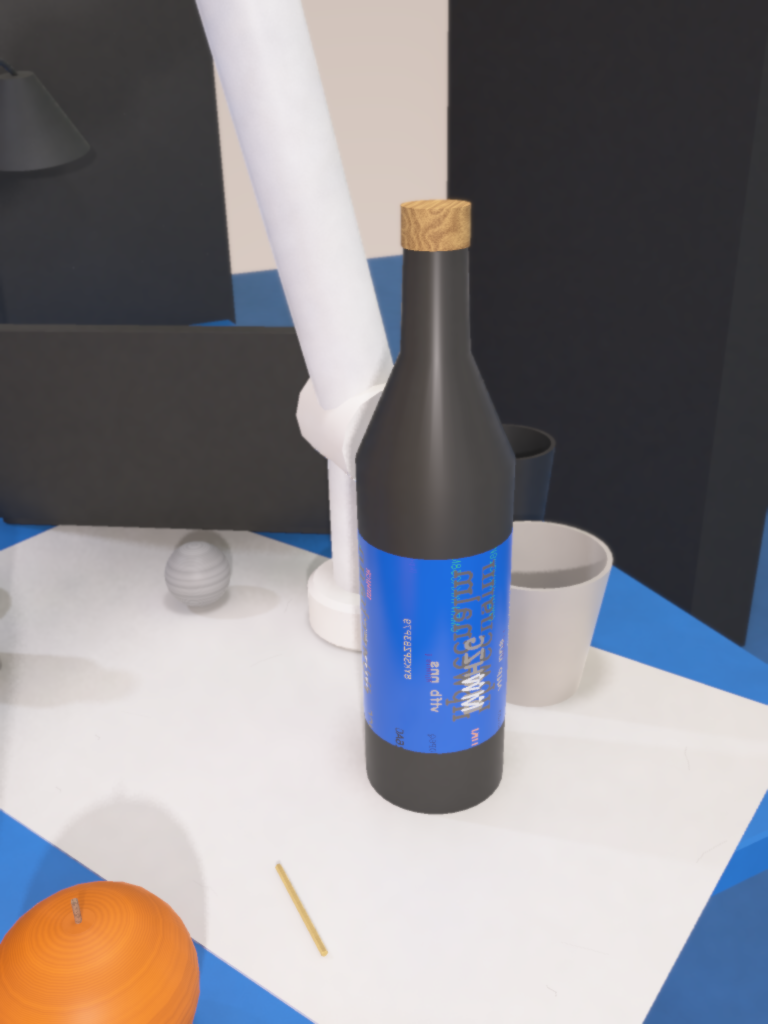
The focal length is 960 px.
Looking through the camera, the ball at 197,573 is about 67.4 cm away.
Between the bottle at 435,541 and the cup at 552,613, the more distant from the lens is the cup.
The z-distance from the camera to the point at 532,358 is 198.9 cm.
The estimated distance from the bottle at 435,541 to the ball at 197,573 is 28.5 cm.
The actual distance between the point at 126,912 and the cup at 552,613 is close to 28.1 cm.
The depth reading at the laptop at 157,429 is 73.6 cm.
